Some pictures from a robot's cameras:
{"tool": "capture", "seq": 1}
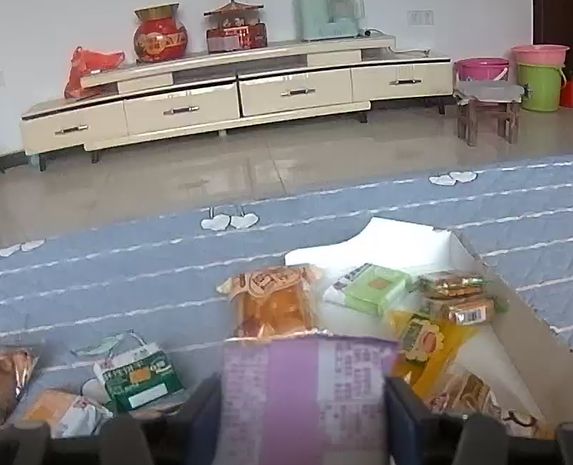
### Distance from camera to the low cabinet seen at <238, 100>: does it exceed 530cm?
no

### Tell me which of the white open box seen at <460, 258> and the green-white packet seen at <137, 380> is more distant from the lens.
The white open box is further.

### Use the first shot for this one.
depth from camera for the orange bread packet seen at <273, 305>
I'd say 40cm.

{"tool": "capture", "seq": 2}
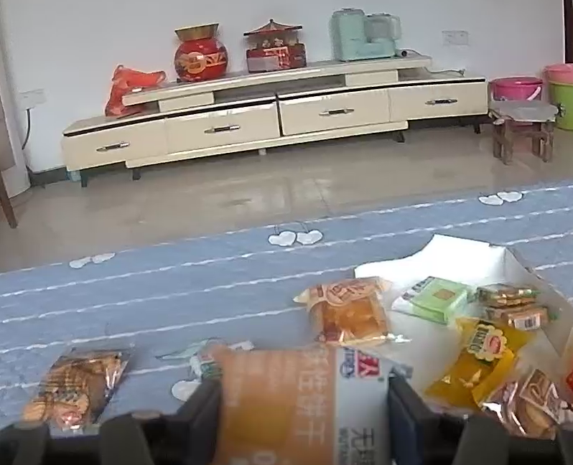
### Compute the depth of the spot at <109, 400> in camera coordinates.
It's about 41cm away.

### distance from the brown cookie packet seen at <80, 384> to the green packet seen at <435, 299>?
roughly 31cm

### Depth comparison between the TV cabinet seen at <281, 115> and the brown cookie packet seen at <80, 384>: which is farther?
The TV cabinet sits farther back.

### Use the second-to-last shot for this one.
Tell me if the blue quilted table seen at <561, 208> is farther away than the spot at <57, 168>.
no

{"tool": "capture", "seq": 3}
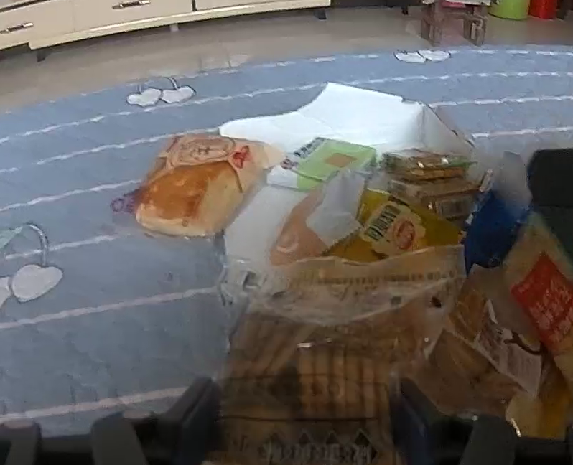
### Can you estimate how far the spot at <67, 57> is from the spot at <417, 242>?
That's roughly 238cm.

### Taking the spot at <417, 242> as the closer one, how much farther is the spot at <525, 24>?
About 218cm further away.

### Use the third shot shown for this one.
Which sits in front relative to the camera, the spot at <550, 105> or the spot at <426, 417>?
The spot at <426, 417>, it seems.

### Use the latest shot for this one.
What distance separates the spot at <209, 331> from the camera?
Looks like 26cm.

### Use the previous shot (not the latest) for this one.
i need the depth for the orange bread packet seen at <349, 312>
It's about 43cm away.

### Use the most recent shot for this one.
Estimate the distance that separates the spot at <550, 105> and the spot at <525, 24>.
I get 238cm.

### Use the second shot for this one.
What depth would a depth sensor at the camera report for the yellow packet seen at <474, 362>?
About 34cm.

